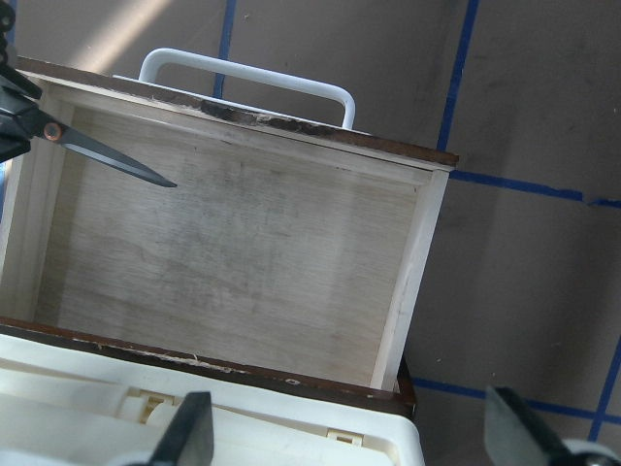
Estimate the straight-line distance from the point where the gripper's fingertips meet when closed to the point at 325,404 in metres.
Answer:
0.134

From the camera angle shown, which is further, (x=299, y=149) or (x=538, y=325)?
(x=538, y=325)

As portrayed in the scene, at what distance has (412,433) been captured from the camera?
0.278 m

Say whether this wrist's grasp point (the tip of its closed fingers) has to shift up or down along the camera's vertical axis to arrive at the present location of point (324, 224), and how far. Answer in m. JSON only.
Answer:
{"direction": "up", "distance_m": 0.066}

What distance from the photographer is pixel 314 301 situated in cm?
37.2

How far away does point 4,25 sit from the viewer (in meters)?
0.273

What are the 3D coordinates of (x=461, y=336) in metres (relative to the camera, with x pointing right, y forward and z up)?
(0.162, 0.489, -0.110)

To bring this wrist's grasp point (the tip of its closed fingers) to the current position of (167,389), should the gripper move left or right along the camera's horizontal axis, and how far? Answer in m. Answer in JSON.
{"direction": "left", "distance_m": 0.101}

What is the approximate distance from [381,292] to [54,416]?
0.784ft

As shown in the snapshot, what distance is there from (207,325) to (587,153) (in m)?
0.401

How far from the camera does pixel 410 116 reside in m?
0.457

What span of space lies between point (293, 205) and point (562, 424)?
394 mm

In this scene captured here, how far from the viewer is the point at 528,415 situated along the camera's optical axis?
0.124 metres

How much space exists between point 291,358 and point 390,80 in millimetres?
287

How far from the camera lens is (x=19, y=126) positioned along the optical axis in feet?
0.880

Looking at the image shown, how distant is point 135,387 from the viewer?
273 mm

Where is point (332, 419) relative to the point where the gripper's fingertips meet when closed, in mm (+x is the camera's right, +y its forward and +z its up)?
(0, 115, -56)

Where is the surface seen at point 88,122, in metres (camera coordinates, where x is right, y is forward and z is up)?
(-0.185, 0.372, 0.093)

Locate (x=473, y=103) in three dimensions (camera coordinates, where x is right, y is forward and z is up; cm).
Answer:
(16.1, 45.0, 13.1)

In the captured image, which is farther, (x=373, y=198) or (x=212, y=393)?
(x=373, y=198)

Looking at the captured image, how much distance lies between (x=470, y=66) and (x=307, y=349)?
0.314 m

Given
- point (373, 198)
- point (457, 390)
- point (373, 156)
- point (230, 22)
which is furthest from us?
point (457, 390)

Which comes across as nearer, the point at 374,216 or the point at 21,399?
the point at 21,399

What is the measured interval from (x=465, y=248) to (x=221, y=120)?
11.29 inches

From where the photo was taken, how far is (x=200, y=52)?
1.529 ft

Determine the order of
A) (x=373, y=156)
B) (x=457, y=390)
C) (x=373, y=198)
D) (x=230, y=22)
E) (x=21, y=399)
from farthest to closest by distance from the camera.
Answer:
(x=457, y=390), (x=230, y=22), (x=373, y=198), (x=373, y=156), (x=21, y=399)

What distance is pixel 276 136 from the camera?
0.328 m
